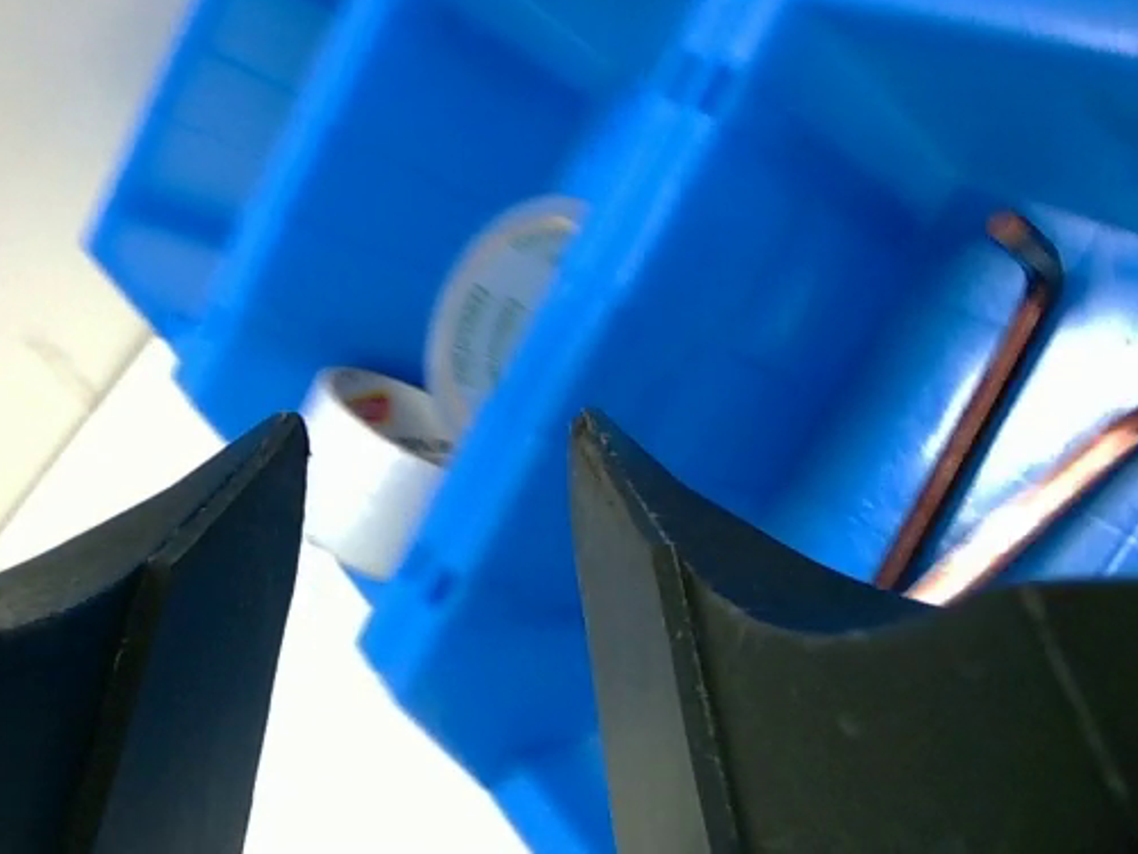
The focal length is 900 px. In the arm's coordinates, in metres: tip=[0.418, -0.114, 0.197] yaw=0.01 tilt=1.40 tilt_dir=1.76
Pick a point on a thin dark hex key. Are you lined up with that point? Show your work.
Thin dark hex key: pixel (1011, 228)
Spot straight below the gripper: (866, 558)
Offset right in the image ≈ 0.061 m
Offset up in the image ≈ 0.079 m
Image right, in the arm's axes = (cos(yaw), sin(yaw)) = (cos(0.01), sin(0.01)) = (1.000, 0.010)
Image up, in the arm's axes = (-sin(yaw), cos(yaw)) = (-0.010, 1.000)
Move = offset right · image right + offset up · image up = 0.061 · (1.000, 0.010) + 0.079 · (-0.010, 1.000) = (0.060, 0.080) m
Goal = tip + move = (0.418, -0.114) + (0.060, 0.080) = (0.478, -0.034) m
Distance to move = √(0.060² + 0.080²) = 0.100 m
Lined up (within 0.02 m)? 0.100 ≥ 0.02, so no
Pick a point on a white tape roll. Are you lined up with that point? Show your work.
White tape roll: pixel (378, 438)
Spot straight below the gripper: (866, 558)
Offset right in the image ≈ -0.117 m
Offset up in the image ≈ 0.044 m
Image right, in the arm's axes = (cos(yaw), sin(yaw)) = (cos(0.01), sin(0.01)) = (1.000, 0.010)
Image up, in the arm's axes = (-sin(yaw), cos(yaw)) = (-0.010, 1.000)
Move = offset right · image right + offset up · image up = -0.117 · (1.000, 0.010) + 0.044 · (-0.010, 1.000) = (-0.117, 0.043) m
Goal = tip + move = (0.418, -0.114) + (-0.117, 0.043) = (0.301, -0.071) m
Distance to move = √((-0.117)² + 0.043²) = 0.125 m
Lined up (within 0.02 m)? 0.125 ≥ 0.02, so no
